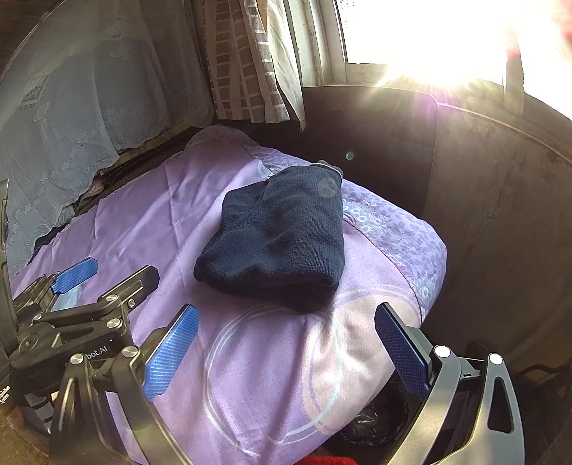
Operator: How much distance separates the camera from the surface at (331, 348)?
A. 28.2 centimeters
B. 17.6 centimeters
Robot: B.
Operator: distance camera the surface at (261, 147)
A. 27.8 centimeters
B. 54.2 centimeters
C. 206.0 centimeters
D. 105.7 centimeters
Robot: B.
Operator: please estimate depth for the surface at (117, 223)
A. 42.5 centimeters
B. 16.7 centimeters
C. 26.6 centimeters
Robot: A.
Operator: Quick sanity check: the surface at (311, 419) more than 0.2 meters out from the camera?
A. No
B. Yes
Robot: A.
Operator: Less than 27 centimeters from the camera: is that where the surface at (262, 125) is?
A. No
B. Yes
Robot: A.
